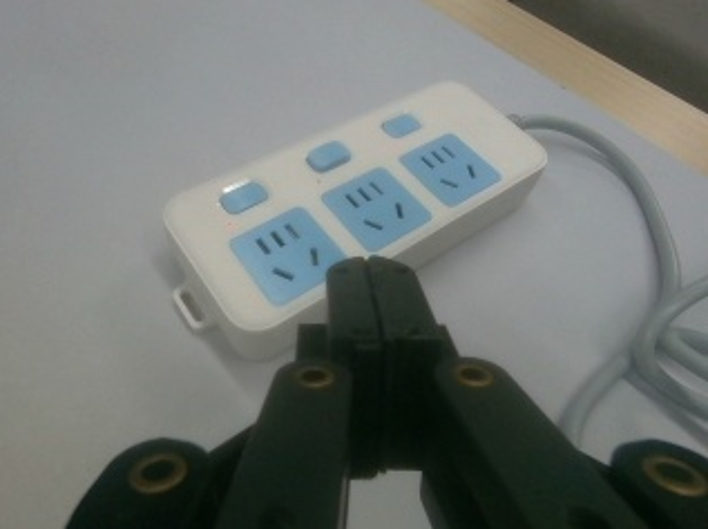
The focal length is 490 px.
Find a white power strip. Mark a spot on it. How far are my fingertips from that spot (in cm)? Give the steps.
Where the fingertips would meet: pixel (361, 293), depth: about 11.2 cm
White power strip: pixel (385, 188), depth: about 20.4 cm
Ahead = object depth - fingertip depth = 20.4 - 11.2 = 9.2 cm
Right of the fingertips: about 1.7 cm
Down from the fingertips: about -3.9 cm
Straight-line distance = sqrt(ahead^2 + right^2 + down^2) = sqrt(9.2^2 + 1.7^2 + (-3.9)^2) = 10.1 cm
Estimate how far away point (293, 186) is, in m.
0.20
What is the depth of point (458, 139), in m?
0.23
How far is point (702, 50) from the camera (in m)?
1.55
